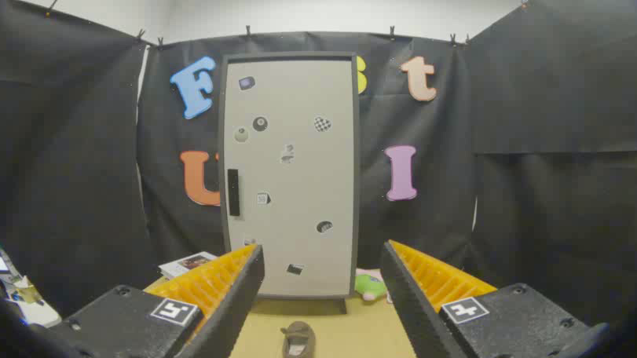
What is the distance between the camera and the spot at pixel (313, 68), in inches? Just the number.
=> 25.4
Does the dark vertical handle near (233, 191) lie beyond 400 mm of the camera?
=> yes
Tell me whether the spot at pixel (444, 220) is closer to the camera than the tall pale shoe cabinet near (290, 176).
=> no
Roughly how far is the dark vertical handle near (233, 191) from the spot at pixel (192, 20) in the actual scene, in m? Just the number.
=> 1.484
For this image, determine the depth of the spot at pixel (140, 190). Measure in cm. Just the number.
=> 115.8
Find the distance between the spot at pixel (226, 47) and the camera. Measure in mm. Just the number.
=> 1129
